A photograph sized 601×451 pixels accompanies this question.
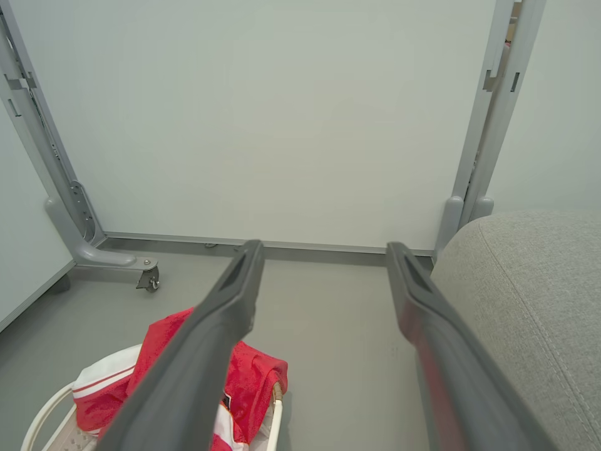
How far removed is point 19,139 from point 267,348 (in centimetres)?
67.8

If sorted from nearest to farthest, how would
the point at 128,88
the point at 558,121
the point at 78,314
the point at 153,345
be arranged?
the point at 153,345 → the point at 558,121 → the point at 128,88 → the point at 78,314

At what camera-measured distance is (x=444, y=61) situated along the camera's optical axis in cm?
56.8

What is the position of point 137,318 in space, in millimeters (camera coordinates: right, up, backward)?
(-385, -220, -737)

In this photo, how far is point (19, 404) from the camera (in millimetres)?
569

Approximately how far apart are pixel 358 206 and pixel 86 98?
26.74 inches

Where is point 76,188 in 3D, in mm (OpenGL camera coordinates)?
(-597, 99, -831)

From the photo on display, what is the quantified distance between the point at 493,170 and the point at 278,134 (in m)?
0.482

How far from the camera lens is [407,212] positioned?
73.8 centimetres

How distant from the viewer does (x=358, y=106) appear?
0.633 m

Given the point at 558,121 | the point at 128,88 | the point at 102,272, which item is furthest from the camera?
the point at 102,272

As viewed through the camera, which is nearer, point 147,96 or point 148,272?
point 147,96

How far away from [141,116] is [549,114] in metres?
0.875

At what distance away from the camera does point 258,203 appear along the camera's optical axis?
2.577 ft

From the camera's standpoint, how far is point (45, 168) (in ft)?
2.310

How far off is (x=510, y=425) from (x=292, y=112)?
0.669 meters

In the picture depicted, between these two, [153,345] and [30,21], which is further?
[30,21]

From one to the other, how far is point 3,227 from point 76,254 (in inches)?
7.04

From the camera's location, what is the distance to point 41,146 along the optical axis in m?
0.710

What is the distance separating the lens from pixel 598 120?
0.571m

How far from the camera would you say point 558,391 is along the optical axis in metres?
0.233

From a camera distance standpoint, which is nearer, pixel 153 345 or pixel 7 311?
pixel 153 345

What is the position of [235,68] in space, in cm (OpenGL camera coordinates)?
(-13.3, 32.0, -62.7)
